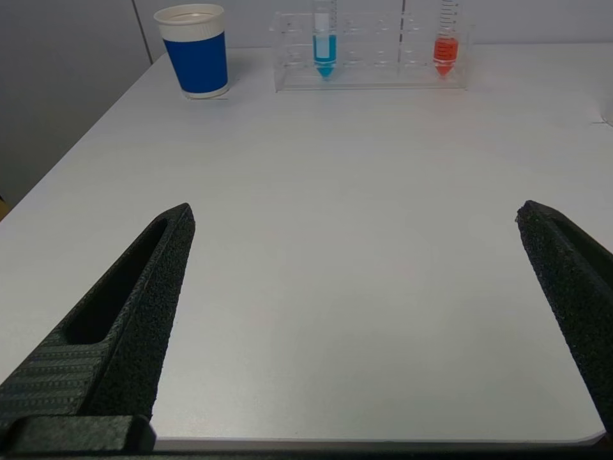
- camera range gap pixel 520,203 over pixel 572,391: 0.119 m.
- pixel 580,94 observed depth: 0.479 m.
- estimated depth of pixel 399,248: 0.303 m.
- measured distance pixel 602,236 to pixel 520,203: 0.063 m.
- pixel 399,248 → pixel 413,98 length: 0.261 m.
